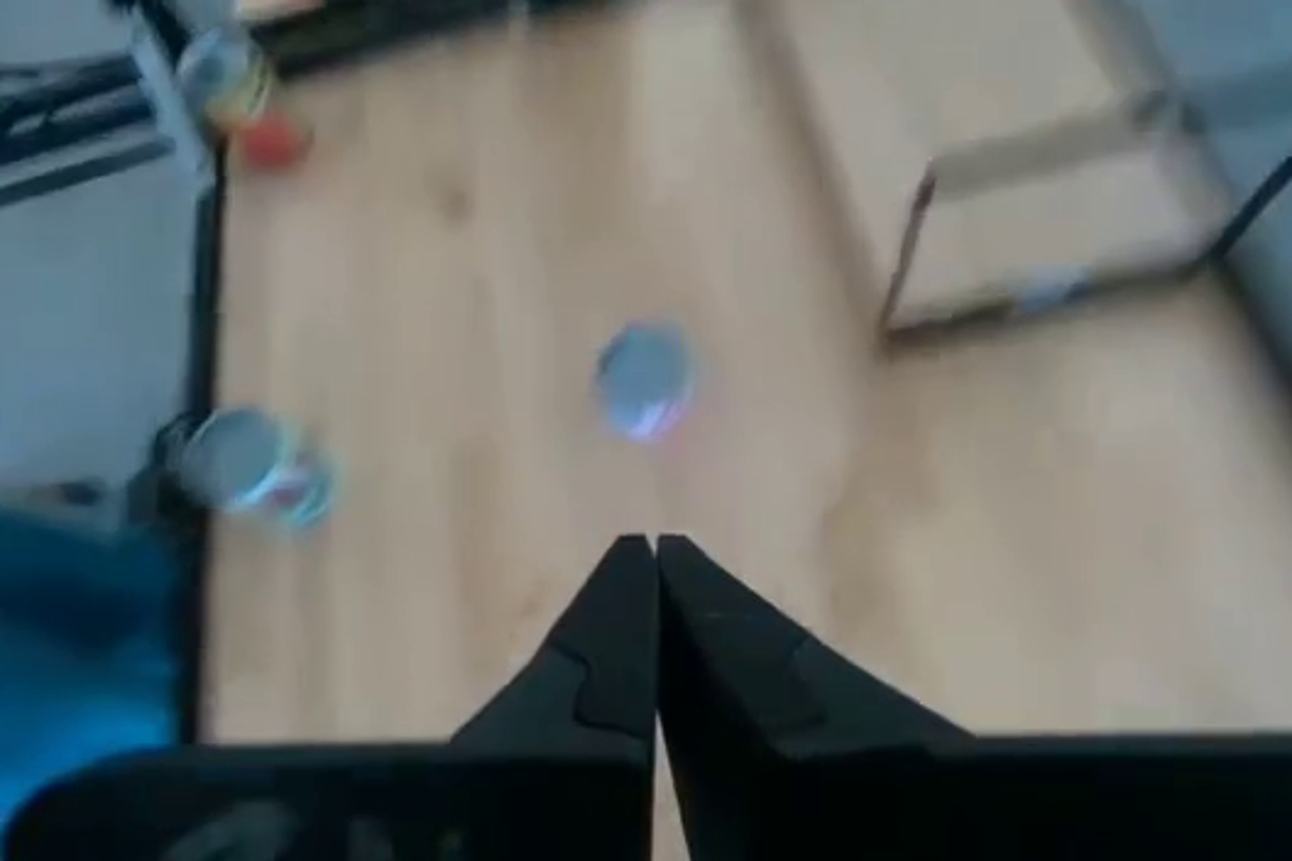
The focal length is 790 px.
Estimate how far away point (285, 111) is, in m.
0.681
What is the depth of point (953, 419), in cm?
50.9
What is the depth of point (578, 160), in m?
0.657
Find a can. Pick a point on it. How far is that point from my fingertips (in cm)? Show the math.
Where the fingertips would meet: pixel (662, 569), depth ≈ 10.9 cm
Can: pixel (226, 74), depth ≈ 64.5 cm
Forward = object depth - fingertip depth = 64.5 - 10.9 = 53.6 cm
Right of the fingertips ≈ -30.6 cm
Down from the fingertips ≈ -31.5 cm
Straight-line distance = sqrt(forward^2 + right^2 + down^2) = sqrt(53.6^2 + (-30.6)^2 + (-31.5)^2) = 69.3 cm
